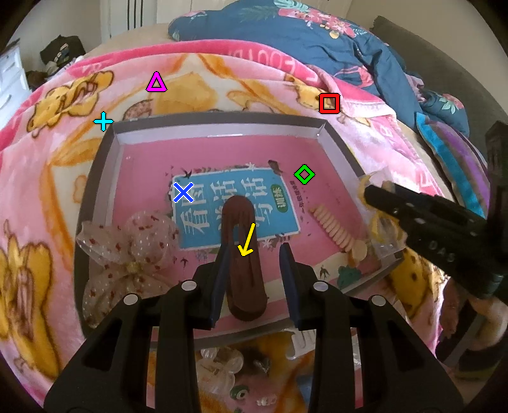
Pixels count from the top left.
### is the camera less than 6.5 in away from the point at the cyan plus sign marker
nope

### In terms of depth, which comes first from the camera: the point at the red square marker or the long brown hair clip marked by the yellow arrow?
the long brown hair clip marked by the yellow arrow

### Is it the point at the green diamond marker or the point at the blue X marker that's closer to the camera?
the point at the blue X marker

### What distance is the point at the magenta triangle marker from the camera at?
12 in

